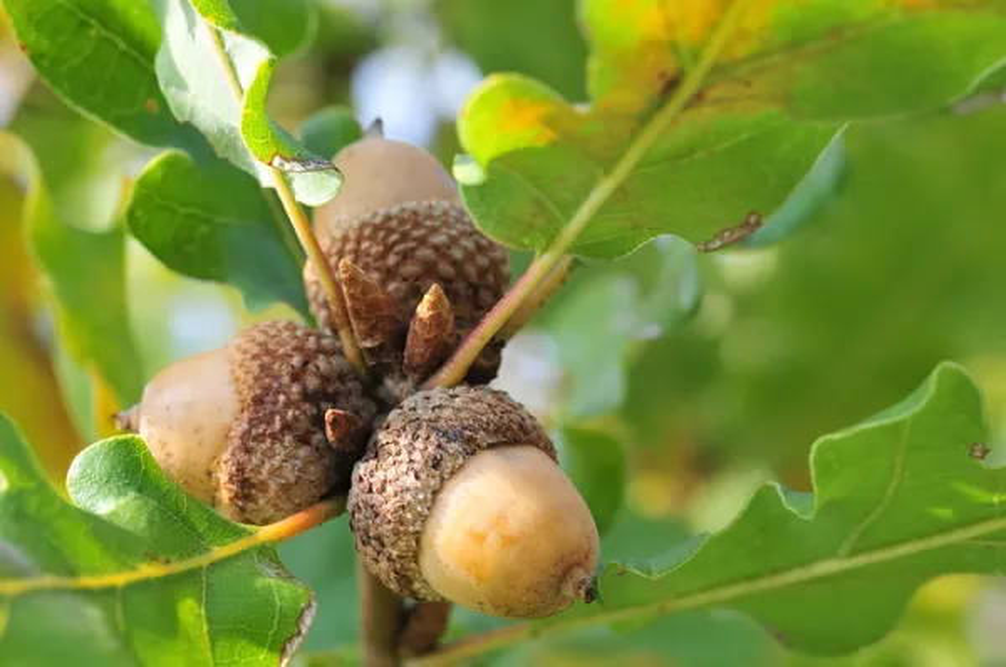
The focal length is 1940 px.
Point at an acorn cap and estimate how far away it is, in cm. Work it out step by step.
Position in the image: (425, 471)
Opposite edges: (362, 555), (488, 389)
Size in the image = sqrt((488 - 362)**2 + (555 - 389)**2) = 208 px
Physical size ~ 1.6 cm
Depth = focal length * physical size / size in the image = 1940 * 1.6 / 208 = 14.9 cm
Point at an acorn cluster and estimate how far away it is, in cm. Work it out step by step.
Position in the image: (388, 428)
Opposite edges: (304, 270), (522, 615)
Size in the image = sqrt((522 - 304)**2 + (615 - 270)**2) = 408 px
Physical size ~ 3.3 cm
Depth = focal length * physical size / size in the image = 1940 * 3.3 / 408 = 15.7 cm
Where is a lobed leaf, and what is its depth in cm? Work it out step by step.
Position in the image: (217, 228)
Opposite edges: (140, 175), (305, 297)
Size in the image = sqrt((305 - 140)**2 + (297 - 175)**2) = 205 px
Physical size ~ 2.0 cm
Depth = focal length * physical size / size in the image = 1940 * 2.0 / 205 = 18.9 cm
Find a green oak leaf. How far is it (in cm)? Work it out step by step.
Position in the image: (839, 533)
Opposite edges: (534, 630), (1003, 470)
Size in the image = sqrt((1003 - 534)**2 + (630 - 470)**2) = 496 px
Physical size ~ 4.3 cm
Depth = focal length * physical size / size in the image = 1940 * 4.3 / 496 = 16.8 cm
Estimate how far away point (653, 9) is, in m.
0.148
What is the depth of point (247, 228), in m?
0.189
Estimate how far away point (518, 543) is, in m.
0.145
